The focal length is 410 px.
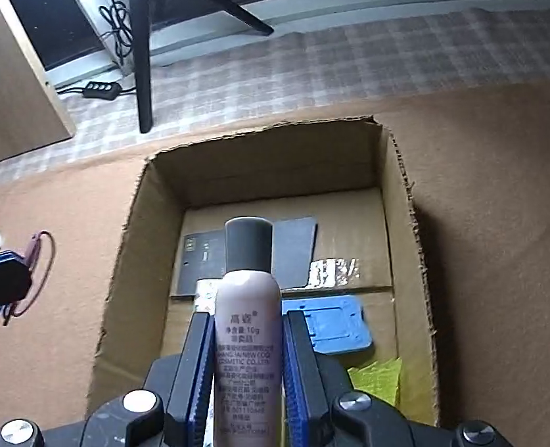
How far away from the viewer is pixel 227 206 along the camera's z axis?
12.29 inches

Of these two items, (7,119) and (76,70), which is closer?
(7,119)

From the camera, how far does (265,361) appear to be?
10.8cm

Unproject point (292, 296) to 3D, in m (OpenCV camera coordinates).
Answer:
(0.012, 0.047, 0.260)

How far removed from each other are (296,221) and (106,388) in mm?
167

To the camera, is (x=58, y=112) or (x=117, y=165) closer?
(x=117, y=165)

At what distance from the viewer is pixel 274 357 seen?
0.358 feet

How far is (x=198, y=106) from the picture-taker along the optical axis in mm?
408

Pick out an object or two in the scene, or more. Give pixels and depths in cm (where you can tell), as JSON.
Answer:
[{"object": "grey cap", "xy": [249, 246], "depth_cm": 12.0}, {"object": "cable", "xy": [35, 246]}, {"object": "ring light tripod", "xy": [146, 53]}, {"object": "blue flat case", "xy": [330, 323], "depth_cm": 22.8}]

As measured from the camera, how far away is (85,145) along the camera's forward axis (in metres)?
0.426

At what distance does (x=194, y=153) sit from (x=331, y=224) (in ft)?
0.355

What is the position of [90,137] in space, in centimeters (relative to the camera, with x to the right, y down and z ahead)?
(-21.4, -10.0, 43.2)

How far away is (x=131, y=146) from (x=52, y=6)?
0.267m

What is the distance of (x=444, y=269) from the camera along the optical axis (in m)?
0.248

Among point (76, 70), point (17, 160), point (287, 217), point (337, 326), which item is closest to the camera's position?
point (337, 326)

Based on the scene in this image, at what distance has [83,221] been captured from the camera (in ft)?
1.160

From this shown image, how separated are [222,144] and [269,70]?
0.594 feet

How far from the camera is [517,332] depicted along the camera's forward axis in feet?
0.696
